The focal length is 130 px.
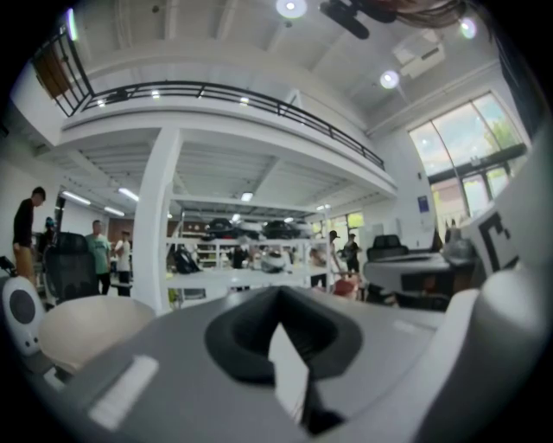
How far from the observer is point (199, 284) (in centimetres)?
105.4

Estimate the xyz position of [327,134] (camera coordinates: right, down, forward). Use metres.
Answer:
(1.069, -1.861, 2.372)

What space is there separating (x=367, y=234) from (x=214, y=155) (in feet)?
15.095

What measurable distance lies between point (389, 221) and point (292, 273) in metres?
3.613

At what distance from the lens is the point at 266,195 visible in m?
3.763

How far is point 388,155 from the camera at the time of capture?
3311 millimetres

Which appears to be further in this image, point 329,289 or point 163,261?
point 329,289

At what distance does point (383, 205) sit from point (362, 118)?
3.107 m

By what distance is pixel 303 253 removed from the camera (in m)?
2.010

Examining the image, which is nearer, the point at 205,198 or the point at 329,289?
the point at 205,198

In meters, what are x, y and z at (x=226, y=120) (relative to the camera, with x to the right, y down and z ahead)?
(-0.603, -1.195, 1.253)

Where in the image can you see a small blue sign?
(421, 204)

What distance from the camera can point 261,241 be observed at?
4.278 feet

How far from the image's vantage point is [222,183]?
2937 millimetres

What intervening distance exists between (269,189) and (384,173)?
3.100 metres

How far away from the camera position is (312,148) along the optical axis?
1.745m

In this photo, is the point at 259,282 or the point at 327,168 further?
the point at 327,168

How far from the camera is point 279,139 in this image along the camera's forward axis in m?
1.520
